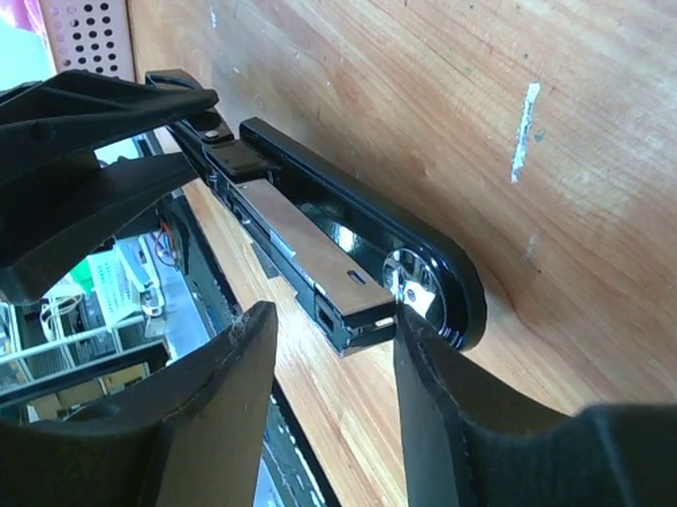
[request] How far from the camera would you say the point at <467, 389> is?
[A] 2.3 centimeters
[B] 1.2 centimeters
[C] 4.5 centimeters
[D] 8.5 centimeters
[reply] [D]
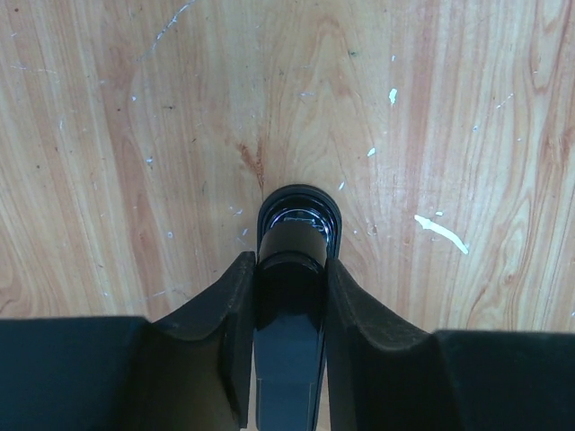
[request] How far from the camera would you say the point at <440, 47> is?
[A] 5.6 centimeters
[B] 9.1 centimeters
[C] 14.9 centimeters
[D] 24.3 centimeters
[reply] [C]
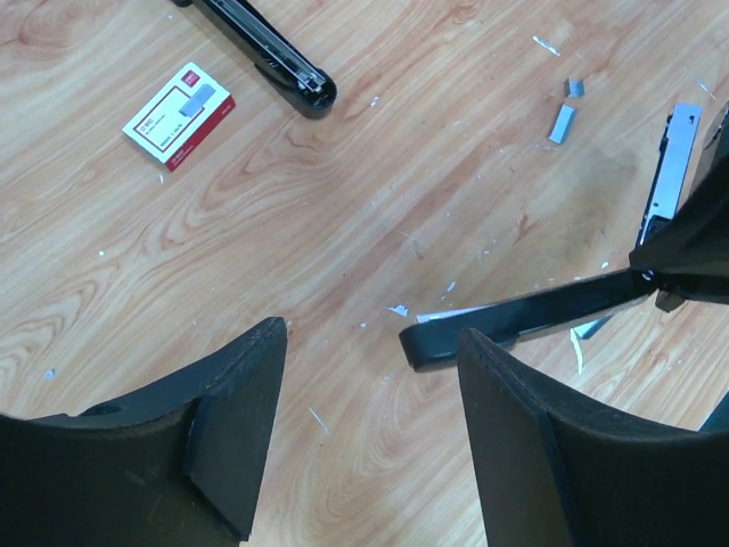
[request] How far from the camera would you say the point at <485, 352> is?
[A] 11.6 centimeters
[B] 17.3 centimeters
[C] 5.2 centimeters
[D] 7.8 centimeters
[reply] [A]
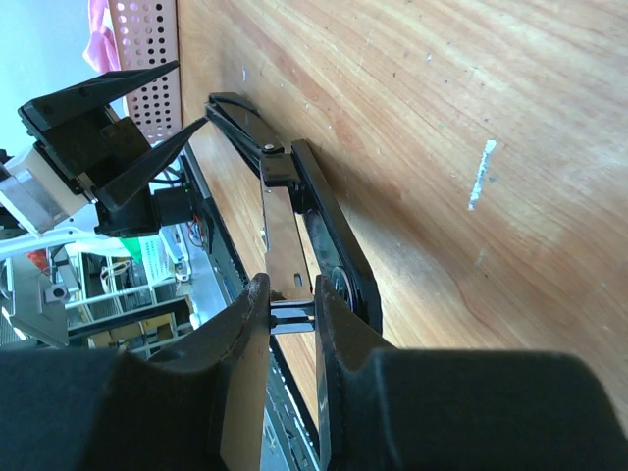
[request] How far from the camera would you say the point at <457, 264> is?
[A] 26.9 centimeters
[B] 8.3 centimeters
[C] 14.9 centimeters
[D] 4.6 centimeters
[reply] [C]
